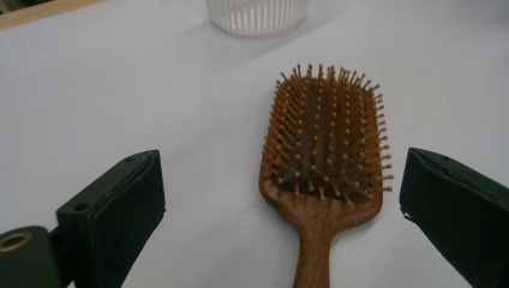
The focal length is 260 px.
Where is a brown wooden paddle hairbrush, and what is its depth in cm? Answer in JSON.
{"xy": [323, 174], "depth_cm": 16.5}
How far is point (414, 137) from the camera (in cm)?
21.4
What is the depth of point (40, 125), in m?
0.220
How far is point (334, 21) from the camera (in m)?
0.319
